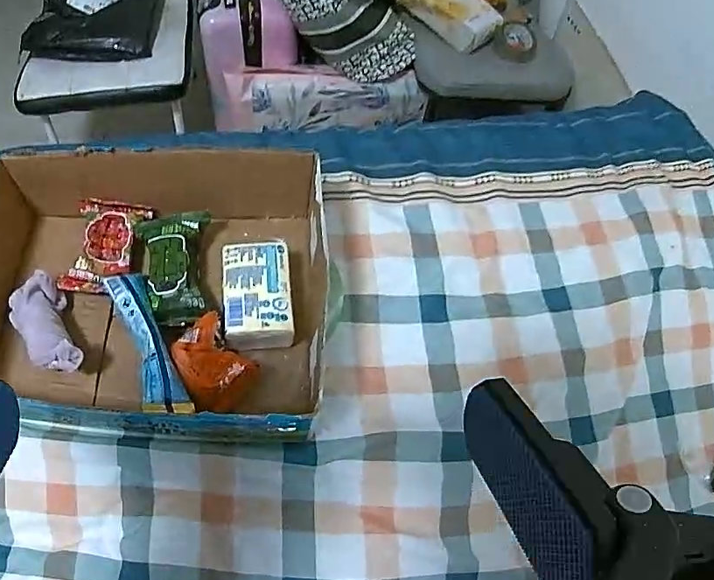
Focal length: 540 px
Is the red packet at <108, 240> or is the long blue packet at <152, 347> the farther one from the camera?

the red packet

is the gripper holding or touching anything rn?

No, nothing in its grip

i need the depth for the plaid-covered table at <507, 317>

21.7 inches

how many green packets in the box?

Just one

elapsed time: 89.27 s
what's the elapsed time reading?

The elapsed time is 89.27 s.

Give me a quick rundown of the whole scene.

An open cardboard box with several packets and a rolled lilac cloth-like item sits on a checked cloth with a blue border. Dark gripper fingers show at the lower edges. Behind are seats with items on them, a pink suitcase and some bags.

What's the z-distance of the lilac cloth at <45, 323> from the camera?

17.3 inches

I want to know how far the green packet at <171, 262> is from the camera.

19.0 inches

